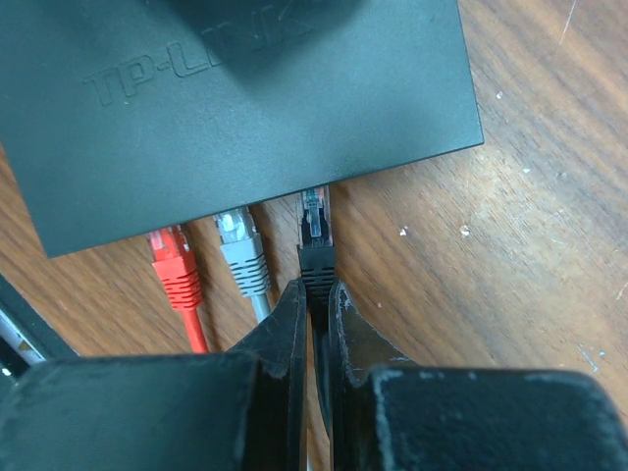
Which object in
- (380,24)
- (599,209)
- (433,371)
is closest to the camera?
(433,371)

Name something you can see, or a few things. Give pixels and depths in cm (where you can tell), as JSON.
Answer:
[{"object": "red plug", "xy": [177, 275], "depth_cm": 14.6}, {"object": "flat dark-grey rectangular switch", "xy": [246, 87], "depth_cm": 11.7}, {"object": "grey plug", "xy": [240, 257], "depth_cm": 14.0}, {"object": "black cable plug", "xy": [315, 240]}]

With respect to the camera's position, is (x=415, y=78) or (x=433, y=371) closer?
(x=433, y=371)

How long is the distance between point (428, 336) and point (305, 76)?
0.104m

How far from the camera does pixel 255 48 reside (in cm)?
11.4

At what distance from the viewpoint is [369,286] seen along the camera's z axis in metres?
0.150

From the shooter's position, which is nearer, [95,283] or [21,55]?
[21,55]

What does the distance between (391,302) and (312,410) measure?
0.062 meters

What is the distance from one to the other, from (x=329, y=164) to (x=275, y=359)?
0.063m

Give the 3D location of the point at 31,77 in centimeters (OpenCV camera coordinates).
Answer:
(-9.7, -5.5, 12.7)

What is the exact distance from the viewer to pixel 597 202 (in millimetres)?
130

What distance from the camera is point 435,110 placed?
10.9 centimetres

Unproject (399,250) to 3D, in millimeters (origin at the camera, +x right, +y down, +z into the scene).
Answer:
(29, 3, 145)

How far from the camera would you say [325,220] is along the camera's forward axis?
134mm

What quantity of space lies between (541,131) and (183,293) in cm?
14.1

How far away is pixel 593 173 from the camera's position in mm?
128

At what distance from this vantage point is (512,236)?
0.137 m

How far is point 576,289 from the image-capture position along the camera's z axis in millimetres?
137
